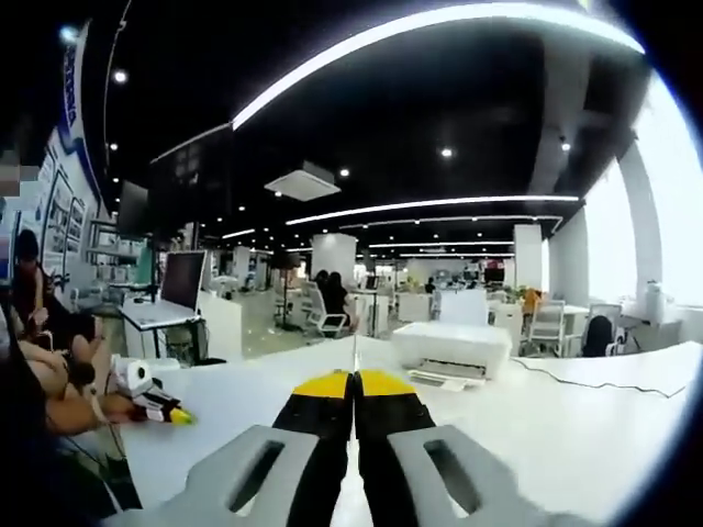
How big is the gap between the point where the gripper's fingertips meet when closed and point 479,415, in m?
0.521

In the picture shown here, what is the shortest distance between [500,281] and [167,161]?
616.1cm

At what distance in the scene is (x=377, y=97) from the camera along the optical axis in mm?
1953

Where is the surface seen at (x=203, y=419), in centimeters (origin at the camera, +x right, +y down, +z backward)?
(-31.5, 32.4, -33.5)

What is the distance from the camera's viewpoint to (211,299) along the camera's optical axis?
6.957 ft

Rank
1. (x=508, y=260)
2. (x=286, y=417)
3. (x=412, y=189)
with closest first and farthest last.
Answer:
(x=286, y=417) → (x=412, y=189) → (x=508, y=260)

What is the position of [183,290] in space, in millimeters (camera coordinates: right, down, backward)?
(-659, 91, -732)

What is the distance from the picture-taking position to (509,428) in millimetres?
332

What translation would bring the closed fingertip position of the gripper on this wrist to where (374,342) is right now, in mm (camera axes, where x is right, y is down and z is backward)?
(104, 340, -1050)

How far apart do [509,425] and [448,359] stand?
38.7 centimetres

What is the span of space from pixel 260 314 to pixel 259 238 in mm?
1775

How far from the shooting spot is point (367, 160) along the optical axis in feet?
10.680

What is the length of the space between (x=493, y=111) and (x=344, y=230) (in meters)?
4.299

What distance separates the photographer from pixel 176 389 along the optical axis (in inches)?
16.18

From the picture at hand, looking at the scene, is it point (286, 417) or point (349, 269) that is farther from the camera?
point (349, 269)

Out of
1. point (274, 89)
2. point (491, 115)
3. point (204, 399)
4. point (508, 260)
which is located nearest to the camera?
point (204, 399)

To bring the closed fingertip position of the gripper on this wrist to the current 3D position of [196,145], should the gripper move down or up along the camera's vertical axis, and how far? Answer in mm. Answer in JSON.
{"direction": "up", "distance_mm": 533}

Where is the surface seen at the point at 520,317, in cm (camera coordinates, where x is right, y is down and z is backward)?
(225.9, 68.1, -246.7)

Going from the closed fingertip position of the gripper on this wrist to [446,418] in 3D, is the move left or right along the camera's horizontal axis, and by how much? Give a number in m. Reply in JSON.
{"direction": "right", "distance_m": 0.213}

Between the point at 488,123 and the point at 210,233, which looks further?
the point at 210,233

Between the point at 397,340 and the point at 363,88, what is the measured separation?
7.671 ft

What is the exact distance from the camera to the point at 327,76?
5.514ft

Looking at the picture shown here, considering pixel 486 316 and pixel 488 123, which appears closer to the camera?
pixel 486 316

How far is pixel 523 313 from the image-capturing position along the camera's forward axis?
2.447m

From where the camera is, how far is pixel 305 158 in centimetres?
318.1

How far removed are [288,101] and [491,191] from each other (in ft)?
12.172

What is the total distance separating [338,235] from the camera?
534.1cm
